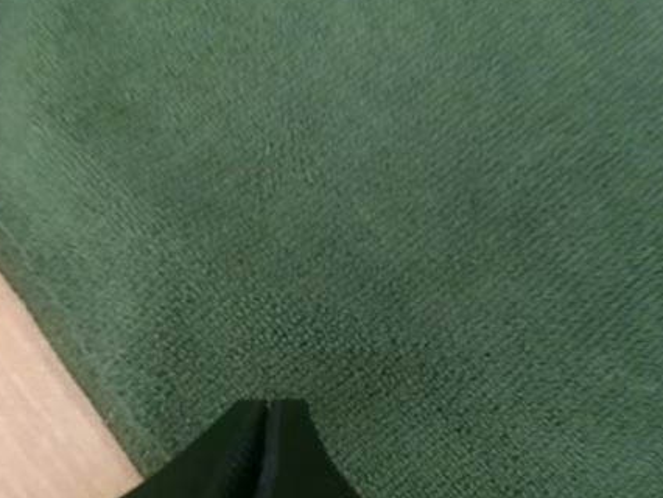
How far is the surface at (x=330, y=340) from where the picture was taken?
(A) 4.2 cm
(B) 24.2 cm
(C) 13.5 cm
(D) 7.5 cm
(C)

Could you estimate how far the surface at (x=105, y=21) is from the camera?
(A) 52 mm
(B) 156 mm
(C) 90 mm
(B)

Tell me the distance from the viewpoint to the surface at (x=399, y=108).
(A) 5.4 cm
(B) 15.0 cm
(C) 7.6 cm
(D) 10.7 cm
(B)

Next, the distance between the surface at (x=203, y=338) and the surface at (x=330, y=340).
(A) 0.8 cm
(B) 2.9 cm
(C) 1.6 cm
(B)

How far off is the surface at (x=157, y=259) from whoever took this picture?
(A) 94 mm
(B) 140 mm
(B)

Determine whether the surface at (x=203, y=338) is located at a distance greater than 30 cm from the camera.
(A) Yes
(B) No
(B)

